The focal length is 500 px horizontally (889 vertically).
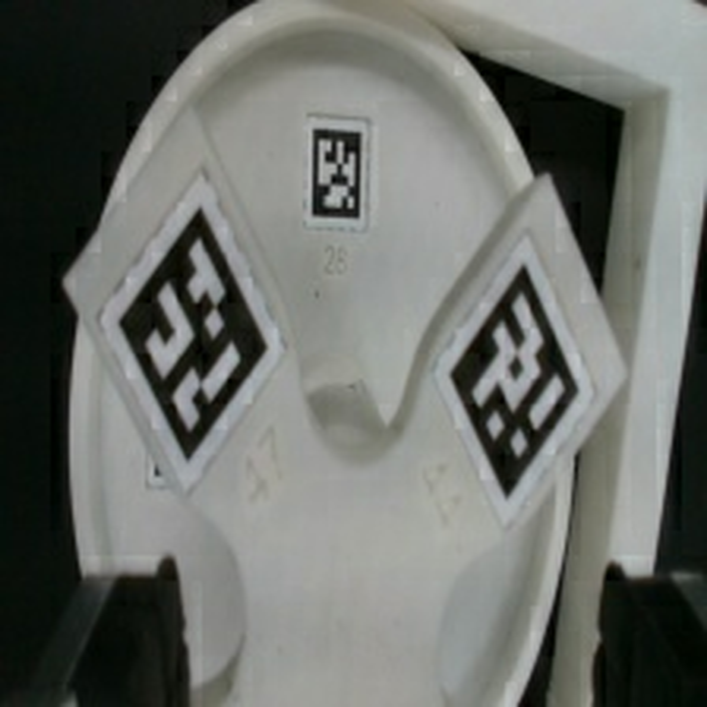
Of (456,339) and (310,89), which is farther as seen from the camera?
(310,89)

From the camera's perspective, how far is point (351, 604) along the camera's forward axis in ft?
0.336

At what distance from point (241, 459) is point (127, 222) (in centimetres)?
3.3

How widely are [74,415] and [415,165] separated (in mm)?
148

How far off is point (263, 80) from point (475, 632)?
0.161 meters

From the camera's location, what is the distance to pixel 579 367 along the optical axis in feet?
0.343

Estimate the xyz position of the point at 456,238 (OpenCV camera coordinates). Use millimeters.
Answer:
(42, -27, 214)

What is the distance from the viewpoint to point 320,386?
0.210 meters

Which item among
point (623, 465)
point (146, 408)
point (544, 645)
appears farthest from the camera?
point (544, 645)

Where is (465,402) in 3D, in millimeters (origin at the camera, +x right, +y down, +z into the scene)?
(22, 6, 103)

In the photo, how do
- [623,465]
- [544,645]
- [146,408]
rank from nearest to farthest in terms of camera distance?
[146,408] → [623,465] → [544,645]

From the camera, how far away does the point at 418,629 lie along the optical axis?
0.104m

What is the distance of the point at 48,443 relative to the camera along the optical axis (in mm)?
208

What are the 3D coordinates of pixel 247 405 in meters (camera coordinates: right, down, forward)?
(-0.022, 0.006, 0.099)

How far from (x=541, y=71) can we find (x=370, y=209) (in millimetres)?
79

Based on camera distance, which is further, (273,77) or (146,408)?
(273,77)

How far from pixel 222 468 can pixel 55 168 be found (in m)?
0.152

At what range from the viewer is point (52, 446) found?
20.8 cm

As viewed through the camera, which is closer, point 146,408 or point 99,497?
point 146,408

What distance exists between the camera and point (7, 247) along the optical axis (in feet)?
0.666

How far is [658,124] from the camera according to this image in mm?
199

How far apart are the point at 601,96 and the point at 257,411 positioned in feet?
0.604

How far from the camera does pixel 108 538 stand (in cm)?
20.5
